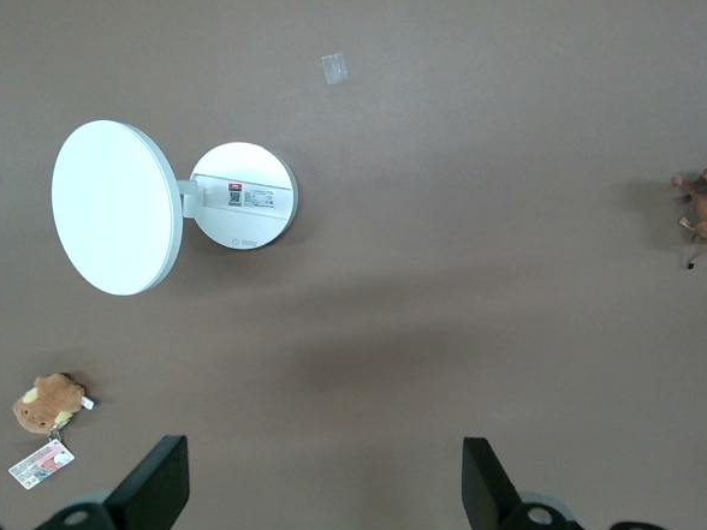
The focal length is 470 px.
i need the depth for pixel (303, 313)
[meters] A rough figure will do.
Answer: Roughly 0.57 meters
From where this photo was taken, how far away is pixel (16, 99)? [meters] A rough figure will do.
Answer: Roughly 0.53 meters
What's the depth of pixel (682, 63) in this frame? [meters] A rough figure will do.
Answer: Roughly 0.51 meters
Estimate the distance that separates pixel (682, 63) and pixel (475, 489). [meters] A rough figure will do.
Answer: Roughly 0.58 meters
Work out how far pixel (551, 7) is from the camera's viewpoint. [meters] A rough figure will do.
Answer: Roughly 0.50 meters
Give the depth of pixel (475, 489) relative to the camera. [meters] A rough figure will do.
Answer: Roughly 0.13 meters
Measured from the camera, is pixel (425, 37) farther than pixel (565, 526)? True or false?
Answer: True
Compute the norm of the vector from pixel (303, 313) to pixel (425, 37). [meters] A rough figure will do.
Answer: Roughly 0.34 meters
